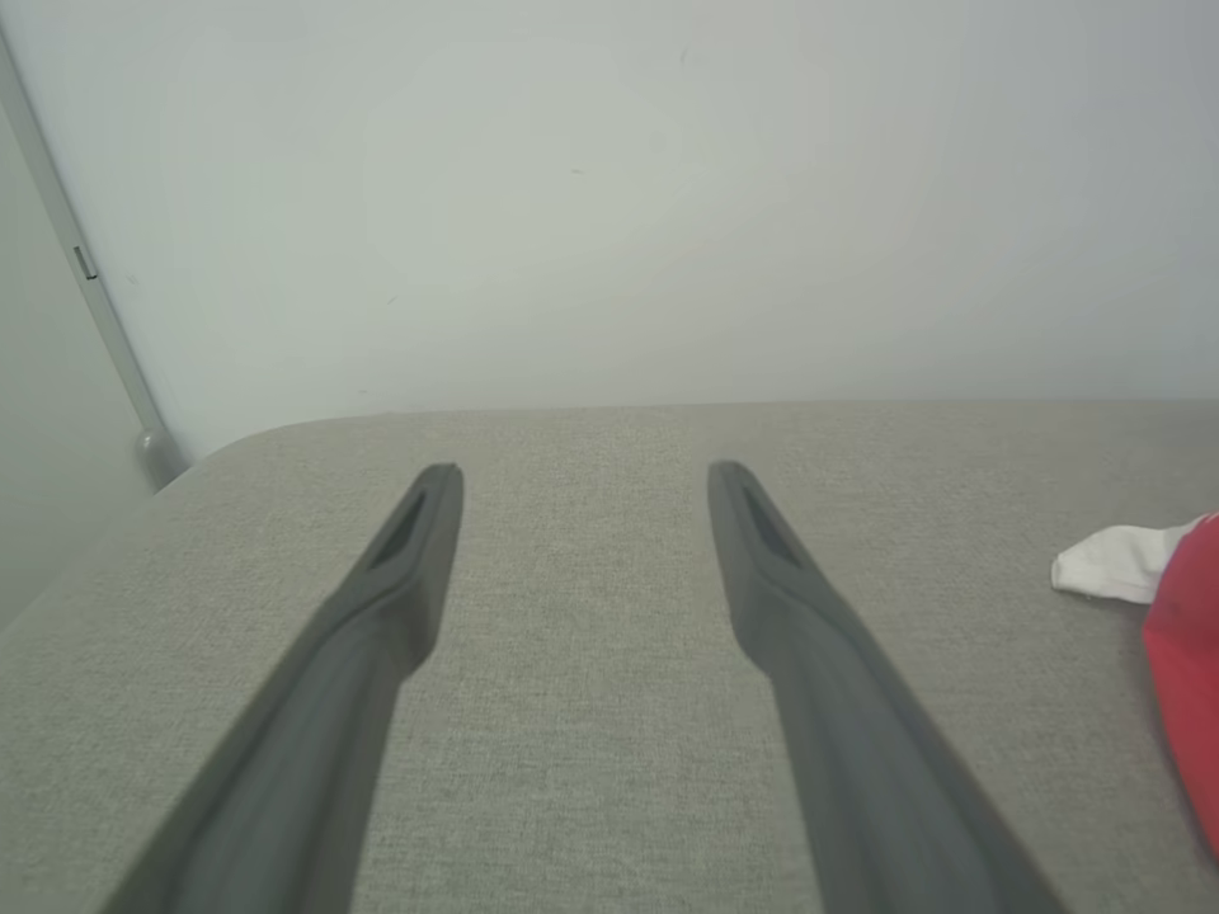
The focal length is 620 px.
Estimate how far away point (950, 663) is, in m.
0.249
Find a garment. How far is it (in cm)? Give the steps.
Location: (1110, 566)
Edge pixels: (1122, 525), (1128, 601)
Size in pixels = √((1128 − 1122)² + (601 − 525)²) = 76 px
Physical size ≈ 3.4 cm
Distance = focal length × physical size ÷ size in pixels = 620 × 3.4 ÷ 76 = 27.7 cm
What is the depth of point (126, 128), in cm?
59.0
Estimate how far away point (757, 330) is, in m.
0.645
